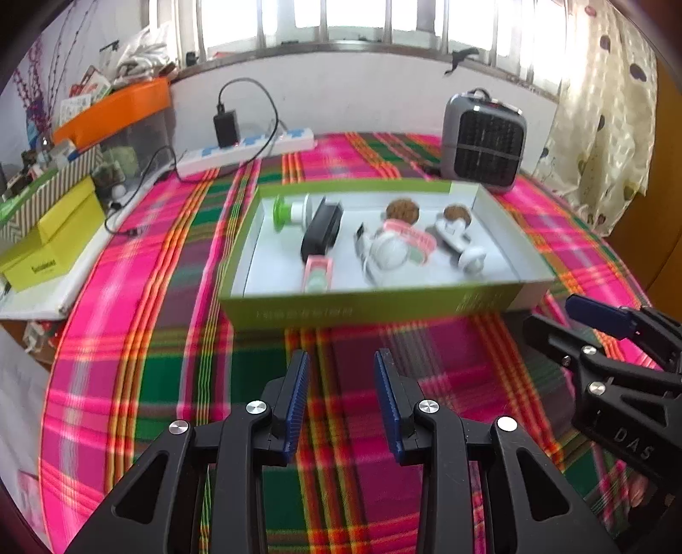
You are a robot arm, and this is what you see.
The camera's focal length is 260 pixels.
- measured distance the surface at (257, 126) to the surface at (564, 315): 64 centimetres
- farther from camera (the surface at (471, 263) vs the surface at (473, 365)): The surface at (471, 263)
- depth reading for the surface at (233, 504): 4 centimetres
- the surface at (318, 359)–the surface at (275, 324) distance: 4 centimetres
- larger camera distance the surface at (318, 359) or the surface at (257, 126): The surface at (257, 126)
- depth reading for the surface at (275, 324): 17 centimetres
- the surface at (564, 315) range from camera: 17 centimetres
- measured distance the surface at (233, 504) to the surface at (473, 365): 16 centimetres
